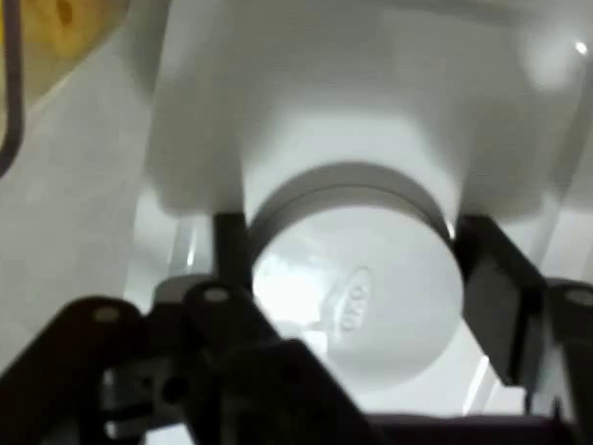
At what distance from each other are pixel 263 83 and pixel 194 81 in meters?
0.016

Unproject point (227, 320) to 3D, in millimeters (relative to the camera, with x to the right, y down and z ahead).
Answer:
(-11, 16, 117)

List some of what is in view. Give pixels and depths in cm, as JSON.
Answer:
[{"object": "lid", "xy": [358, 107], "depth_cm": 17.3}]

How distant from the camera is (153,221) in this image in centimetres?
18.1

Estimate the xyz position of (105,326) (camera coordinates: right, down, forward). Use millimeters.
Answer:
(-30, 16, 111)

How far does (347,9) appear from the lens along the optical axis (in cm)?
16.3

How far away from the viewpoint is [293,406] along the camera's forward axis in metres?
0.091

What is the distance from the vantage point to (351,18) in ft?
0.538

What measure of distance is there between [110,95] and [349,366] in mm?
184

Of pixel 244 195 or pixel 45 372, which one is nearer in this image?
pixel 45 372

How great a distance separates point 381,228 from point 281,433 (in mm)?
87

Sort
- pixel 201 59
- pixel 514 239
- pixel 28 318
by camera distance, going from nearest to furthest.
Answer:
pixel 201 59, pixel 514 239, pixel 28 318

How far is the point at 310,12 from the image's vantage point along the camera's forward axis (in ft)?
0.533

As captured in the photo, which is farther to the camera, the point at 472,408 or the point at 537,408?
the point at 472,408

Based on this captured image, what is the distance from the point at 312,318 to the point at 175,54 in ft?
0.235

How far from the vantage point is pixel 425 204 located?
18.0 cm

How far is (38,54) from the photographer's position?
163 mm

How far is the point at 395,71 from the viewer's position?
170mm
